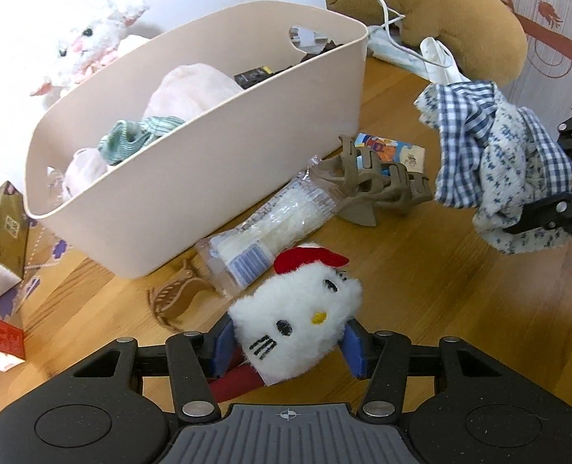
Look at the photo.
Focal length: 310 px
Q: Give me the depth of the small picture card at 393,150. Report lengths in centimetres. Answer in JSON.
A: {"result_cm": 25.4}
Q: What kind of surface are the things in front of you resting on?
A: A wooden surface
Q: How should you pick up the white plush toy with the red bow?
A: Close your gripper gently around its soft body and lift it without pulling on the bow.
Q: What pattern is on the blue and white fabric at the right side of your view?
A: A checked pattern
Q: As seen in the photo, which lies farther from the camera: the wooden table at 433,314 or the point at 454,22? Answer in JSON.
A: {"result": "point at 454,22"}
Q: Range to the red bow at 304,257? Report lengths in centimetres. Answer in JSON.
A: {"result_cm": 15.2}
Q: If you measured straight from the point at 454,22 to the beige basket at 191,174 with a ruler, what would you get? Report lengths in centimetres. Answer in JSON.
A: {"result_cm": 49.8}
